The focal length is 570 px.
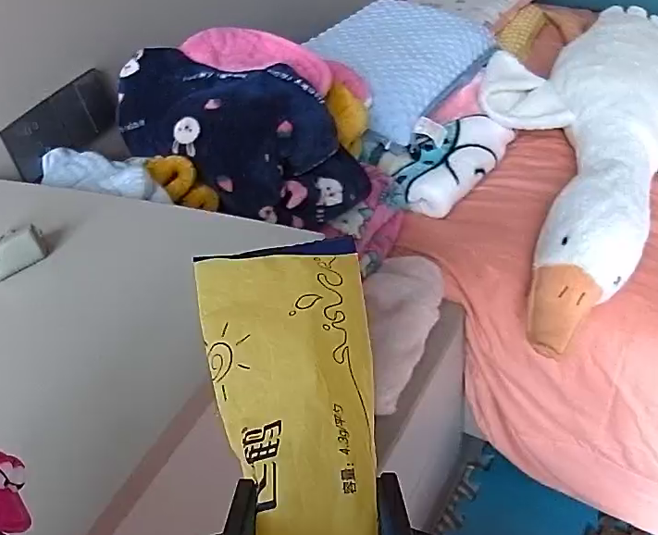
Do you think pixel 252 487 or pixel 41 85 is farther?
pixel 41 85

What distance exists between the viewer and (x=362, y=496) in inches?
4.16

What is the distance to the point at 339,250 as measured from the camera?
0.164 metres

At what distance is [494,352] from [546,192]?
0.858ft

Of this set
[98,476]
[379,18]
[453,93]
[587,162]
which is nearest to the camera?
[98,476]

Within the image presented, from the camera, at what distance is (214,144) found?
609 millimetres

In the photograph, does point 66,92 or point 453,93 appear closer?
point 66,92

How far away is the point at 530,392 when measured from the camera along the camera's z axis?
29.44 inches

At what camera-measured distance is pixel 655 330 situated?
621mm

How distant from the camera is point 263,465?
113mm

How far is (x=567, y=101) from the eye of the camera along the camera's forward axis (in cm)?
85.5

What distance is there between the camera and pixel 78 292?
38.6 cm

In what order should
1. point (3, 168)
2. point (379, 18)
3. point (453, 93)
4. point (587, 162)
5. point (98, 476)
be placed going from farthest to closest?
point (379, 18), point (453, 93), point (587, 162), point (3, 168), point (98, 476)

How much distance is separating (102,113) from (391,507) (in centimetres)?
77.3

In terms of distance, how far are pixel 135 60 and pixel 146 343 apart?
49.8cm

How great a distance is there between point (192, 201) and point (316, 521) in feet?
1.790

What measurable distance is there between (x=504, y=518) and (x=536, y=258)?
0.521 meters

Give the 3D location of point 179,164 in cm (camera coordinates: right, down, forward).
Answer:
(-16.3, -11.7, 60.7)

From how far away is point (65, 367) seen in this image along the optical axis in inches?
13.01

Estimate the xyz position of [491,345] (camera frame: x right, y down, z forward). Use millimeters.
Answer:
(220, 101, 739)

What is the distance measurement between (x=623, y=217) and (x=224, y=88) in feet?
1.638

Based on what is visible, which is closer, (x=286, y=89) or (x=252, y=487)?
(x=252, y=487)

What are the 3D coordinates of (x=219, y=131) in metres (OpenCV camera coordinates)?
(-0.119, -0.152, 0.609)
